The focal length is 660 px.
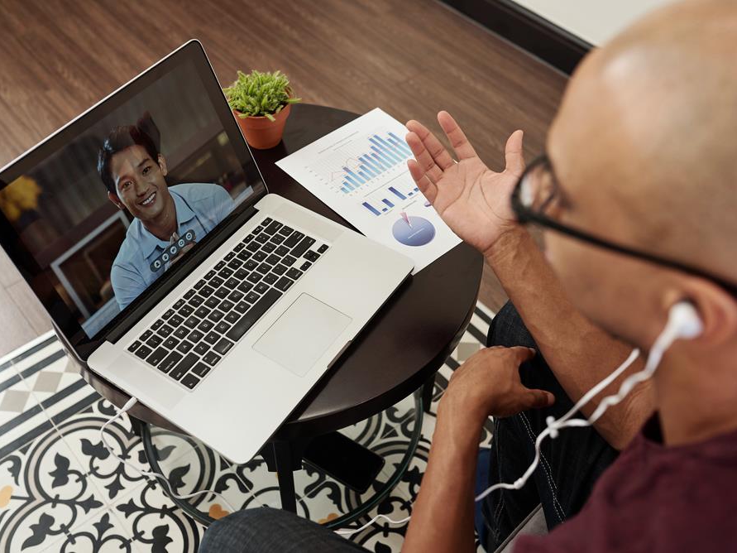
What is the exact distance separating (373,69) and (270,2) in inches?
27.7

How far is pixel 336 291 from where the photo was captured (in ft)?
3.74

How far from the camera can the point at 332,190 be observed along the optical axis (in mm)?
1334

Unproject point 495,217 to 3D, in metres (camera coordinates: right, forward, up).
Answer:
(0.22, 1.13, 0.10)

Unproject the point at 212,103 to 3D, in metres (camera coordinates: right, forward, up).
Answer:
(-0.27, 1.14, 0.30)

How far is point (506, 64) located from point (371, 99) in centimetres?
65

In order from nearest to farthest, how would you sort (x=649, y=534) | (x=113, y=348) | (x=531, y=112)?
(x=649, y=534)
(x=113, y=348)
(x=531, y=112)

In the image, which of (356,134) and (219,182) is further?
(356,134)

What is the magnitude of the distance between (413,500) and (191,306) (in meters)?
0.77

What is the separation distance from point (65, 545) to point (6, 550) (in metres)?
0.13

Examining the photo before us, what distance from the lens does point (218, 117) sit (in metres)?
1.16

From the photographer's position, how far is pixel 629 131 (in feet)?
1.78

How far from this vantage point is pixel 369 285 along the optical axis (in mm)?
1150

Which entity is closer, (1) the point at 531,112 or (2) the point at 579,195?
(2) the point at 579,195

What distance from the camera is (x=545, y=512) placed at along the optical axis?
3.56 feet

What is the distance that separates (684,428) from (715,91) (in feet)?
1.08

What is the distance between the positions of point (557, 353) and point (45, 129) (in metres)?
2.17

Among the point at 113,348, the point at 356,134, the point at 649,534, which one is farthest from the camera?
the point at 356,134

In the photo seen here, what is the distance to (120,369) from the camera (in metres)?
1.04

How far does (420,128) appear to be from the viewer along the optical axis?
4.01 feet

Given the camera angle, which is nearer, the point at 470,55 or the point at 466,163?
the point at 466,163

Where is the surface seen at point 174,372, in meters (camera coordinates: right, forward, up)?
(-0.31, 1.03, -0.15)

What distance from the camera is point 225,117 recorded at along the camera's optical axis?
117 cm
